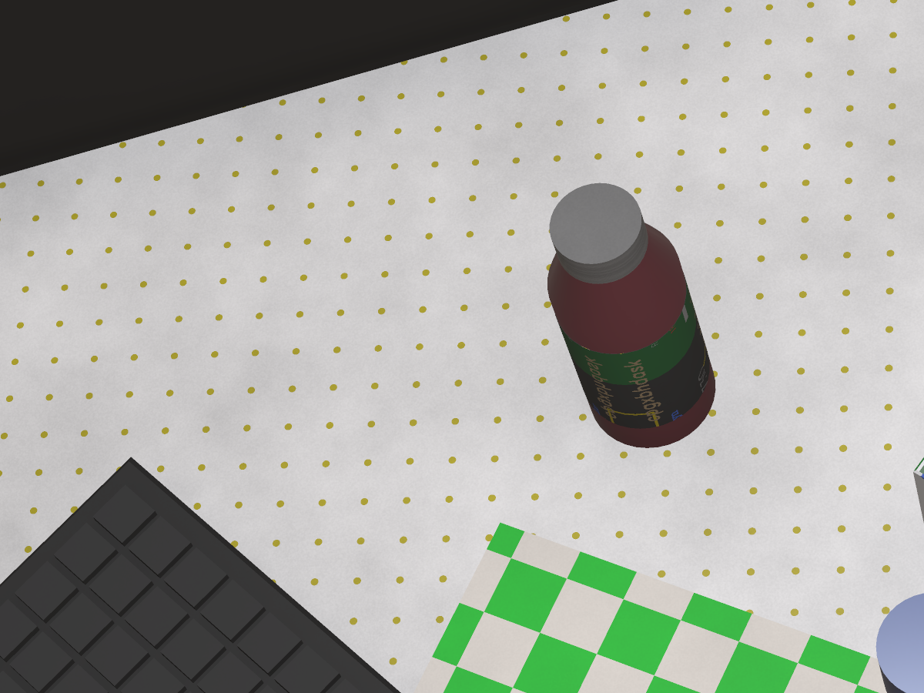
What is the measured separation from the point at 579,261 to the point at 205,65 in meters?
0.199

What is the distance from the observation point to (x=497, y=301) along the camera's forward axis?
125.4 cm

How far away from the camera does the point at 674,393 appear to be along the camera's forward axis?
46.64 inches

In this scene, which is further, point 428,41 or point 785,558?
point 428,41

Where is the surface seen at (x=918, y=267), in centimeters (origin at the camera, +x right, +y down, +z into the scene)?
(15.9, -2.8, 122.5)

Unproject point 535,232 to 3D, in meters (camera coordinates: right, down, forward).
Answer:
(0.026, -0.041, 1.264)

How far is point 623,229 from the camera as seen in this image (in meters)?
1.120

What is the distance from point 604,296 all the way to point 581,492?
0.102 metres

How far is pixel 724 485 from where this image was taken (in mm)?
1200

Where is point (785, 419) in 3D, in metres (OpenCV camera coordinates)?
(0.111, 0.025, 1.208)

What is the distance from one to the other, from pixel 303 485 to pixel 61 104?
0.162 meters

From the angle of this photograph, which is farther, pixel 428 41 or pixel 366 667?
pixel 428 41

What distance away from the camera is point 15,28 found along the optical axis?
1.152m

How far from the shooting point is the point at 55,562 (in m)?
1.223

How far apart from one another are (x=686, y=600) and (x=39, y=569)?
8.88 inches

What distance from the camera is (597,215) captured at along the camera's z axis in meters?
1.125

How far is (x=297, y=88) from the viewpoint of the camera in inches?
51.59

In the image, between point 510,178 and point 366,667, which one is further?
point 510,178

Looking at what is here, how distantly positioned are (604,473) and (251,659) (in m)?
0.138

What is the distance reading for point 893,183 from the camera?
4.079 ft

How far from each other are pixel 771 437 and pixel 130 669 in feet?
0.765
